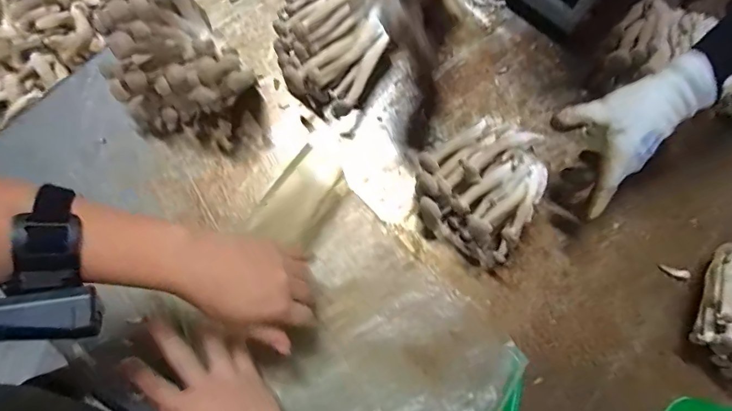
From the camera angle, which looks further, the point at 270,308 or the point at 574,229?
the point at 574,229

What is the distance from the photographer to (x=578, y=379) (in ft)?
1.607

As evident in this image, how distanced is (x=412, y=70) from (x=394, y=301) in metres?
0.323

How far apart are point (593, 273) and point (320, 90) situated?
413mm

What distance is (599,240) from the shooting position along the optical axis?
53.3 cm

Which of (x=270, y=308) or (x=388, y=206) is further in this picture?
(x=388, y=206)

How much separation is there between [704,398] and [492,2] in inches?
22.90

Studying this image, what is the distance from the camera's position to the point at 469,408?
1.560 ft

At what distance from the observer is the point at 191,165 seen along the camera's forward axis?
22.41 inches

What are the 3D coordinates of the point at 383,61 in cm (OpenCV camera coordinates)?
(2.6, -20.0, 60.7)

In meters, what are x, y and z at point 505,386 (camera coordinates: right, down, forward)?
(0.160, 0.207, 0.476)

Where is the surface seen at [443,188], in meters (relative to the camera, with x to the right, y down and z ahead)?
(0.087, -0.018, 0.474)

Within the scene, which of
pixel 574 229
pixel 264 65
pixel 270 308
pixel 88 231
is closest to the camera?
pixel 88 231

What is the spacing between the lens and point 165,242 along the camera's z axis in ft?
1.138

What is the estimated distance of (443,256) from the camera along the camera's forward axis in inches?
20.91

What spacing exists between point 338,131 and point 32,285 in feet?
1.205

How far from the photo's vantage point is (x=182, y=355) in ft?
1.373

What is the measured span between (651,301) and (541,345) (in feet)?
0.490

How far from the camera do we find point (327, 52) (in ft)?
1.767

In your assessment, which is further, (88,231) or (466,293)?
(466,293)

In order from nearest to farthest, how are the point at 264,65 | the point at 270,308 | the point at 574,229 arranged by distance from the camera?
the point at 270,308 < the point at 574,229 < the point at 264,65

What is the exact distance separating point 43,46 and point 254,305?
623 mm

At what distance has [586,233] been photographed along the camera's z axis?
21.08 inches
